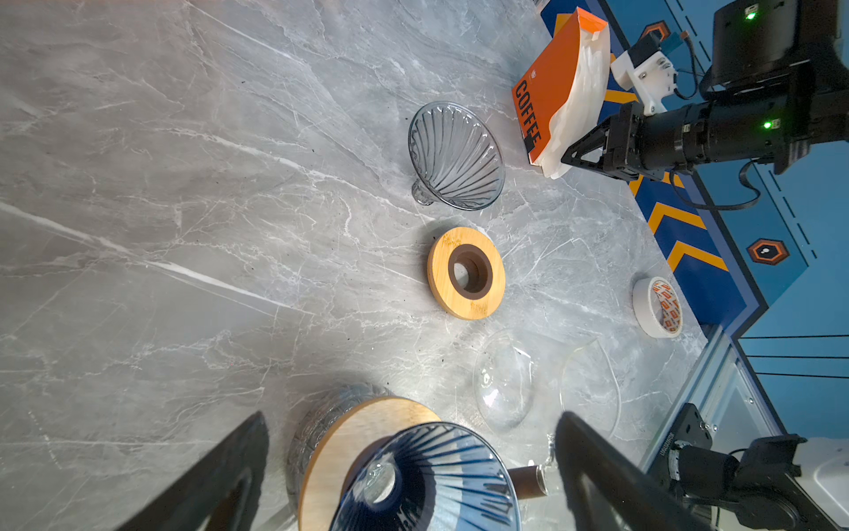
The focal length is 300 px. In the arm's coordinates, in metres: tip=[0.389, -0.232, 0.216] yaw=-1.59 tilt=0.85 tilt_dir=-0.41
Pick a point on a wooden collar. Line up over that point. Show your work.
Wooden collar: at (349, 441)
Going straight down, the gripper lands at: (320, 385)
Error right in the picture ~ 0.002 m
Error up in the picture ~ -0.022 m
Picture right, in the arm's axes = (cos(yaw), sin(yaw)) = (cos(-1.59), sin(-1.59)) = (-0.019, -1.000)
Picture up, in the arm's axes = (-sin(yaw), cos(yaw)) = (1.000, -0.019)
Move = error right * picture right + error up * picture up = 0.002 * (-0.019, -1.000) + (-0.022) * (1.000, -0.019) = (-0.022, -0.002) m
Goal = tip + move = (0.389, -0.232) + (-0.022, -0.002) = (0.367, -0.234) m
Length of the move = sqrt((-0.022)**2 + (-0.002)**2) = 0.022 m
Lined up before the move (within 0.02 m)? 0.022 >= 0.02, so no
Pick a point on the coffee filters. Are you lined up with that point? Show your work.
Coffee filters: at (579, 92)
Going straight down, the gripper lands at: (320, 385)
Error right in the picture ~ 0.282 m
Error up in the picture ~ 0.329 m
Picture right, in the arm's axes = (cos(yaw), sin(yaw)) = (cos(-1.59), sin(-1.59)) = (-0.019, -1.000)
Picture up, in the arm's axes = (-sin(yaw), cos(yaw)) = (1.000, -0.019)
Move = error right * picture right + error up * picture up = 0.282 * (-0.019, -1.000) + 0.329 * (1.000, -0.019) = (0.324, -0.288) m
Goal = tip + move = (0.389, -0.232) + (0.324, -0.288) = (0.713, -0.520) m
Length of the move = sqrt(0.324**2 + (-0.288)**2) = 0.433 m
Lined up (within 0.02 m)? 0.433 >= 0.02, so no
